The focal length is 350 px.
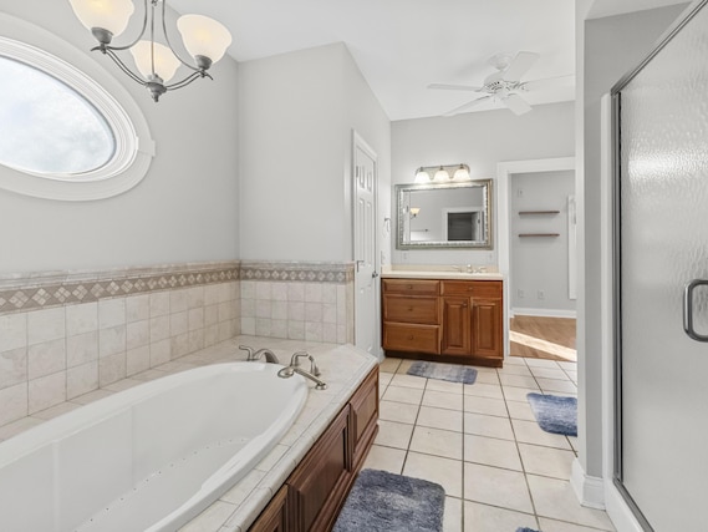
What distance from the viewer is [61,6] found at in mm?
1572

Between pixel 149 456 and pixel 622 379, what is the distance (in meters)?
2.01

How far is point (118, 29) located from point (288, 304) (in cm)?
191

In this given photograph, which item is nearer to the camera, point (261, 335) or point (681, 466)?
point (681, 466)

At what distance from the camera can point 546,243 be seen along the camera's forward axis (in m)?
5.66

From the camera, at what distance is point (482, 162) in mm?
3983

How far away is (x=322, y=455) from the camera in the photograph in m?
1.34

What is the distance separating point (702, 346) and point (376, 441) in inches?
64.1

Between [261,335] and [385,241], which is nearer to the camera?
[261,335]

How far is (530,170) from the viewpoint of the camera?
386 centimetres

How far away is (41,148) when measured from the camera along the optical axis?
5.16 ft

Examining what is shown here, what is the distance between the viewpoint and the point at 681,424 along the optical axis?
1087 millimetres

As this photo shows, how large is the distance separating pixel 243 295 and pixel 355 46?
82.8 inches

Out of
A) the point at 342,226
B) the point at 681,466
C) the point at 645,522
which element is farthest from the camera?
the point at 342,226

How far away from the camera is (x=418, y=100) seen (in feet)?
11.8

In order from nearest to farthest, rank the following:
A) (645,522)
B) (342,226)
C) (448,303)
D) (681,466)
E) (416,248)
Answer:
1. (681,466)
2. (645,522)
3. (342,226)
4. (448,303)
5. (416,248)

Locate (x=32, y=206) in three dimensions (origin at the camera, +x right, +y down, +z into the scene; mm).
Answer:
(-1354, -251, 1466)

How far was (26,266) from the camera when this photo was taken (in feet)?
4.74

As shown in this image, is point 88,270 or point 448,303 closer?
point 88,270

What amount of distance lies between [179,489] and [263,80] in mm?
2721

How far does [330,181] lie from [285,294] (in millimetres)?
930

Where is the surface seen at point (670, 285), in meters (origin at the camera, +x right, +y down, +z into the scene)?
(1.02, 0.06, 1.14)

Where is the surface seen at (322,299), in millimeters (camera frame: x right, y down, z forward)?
(-235, 253, 2635)
